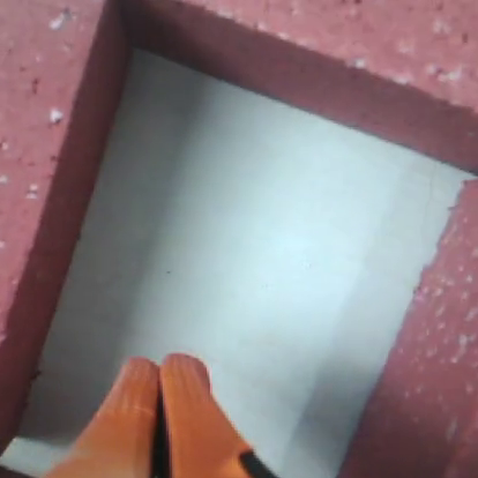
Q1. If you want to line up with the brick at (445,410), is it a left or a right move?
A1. Right.

